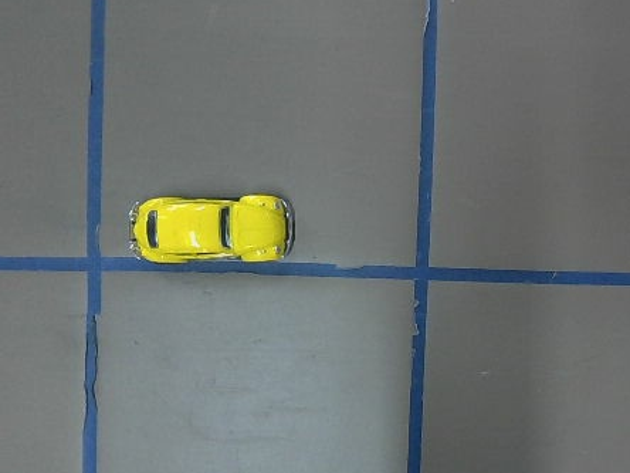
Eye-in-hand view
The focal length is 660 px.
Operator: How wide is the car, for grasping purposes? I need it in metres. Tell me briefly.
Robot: The car: about 0.042 m.
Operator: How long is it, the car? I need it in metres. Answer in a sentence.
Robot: I make the car about 0.114 m.
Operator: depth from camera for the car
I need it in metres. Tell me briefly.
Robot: About 0.459 m.
